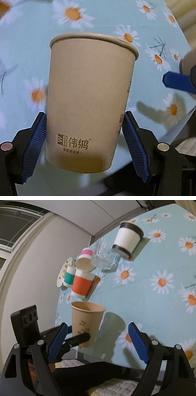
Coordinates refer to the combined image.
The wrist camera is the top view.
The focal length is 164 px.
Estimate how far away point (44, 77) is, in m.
0.184
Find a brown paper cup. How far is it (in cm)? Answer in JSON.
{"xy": [89, 101], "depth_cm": 9.5}
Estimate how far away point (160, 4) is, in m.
0.394
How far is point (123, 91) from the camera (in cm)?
10.5
